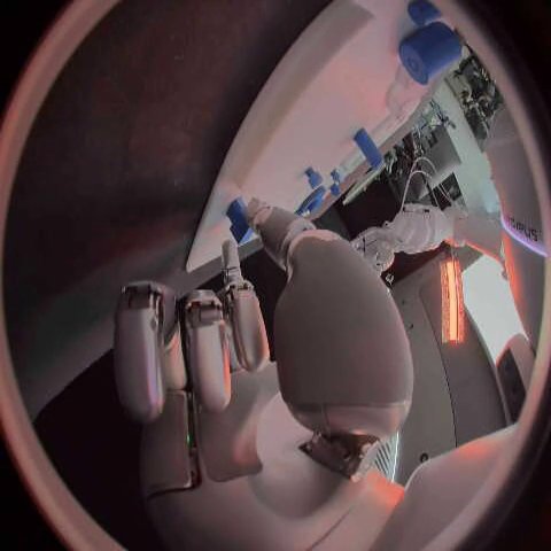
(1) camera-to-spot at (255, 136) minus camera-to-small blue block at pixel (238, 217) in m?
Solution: -0.046 m
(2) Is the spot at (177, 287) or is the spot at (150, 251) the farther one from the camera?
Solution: the spot at (177, 287)
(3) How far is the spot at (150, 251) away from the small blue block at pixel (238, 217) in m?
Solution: 0.068 m
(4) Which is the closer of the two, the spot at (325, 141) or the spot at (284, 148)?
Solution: the spot at (284, 148)
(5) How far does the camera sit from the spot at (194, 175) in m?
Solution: 0.070 m
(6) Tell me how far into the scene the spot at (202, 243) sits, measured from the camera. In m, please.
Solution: 0.130 m
